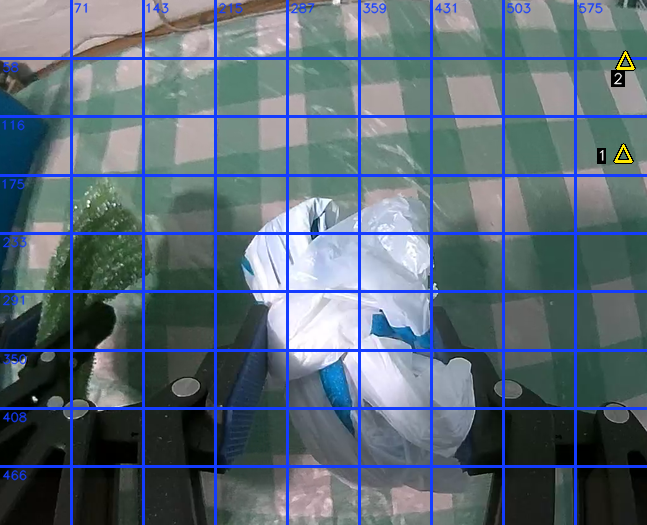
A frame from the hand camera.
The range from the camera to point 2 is 179 mm.
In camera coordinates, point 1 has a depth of 177 mm.
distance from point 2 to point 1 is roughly 79 mm
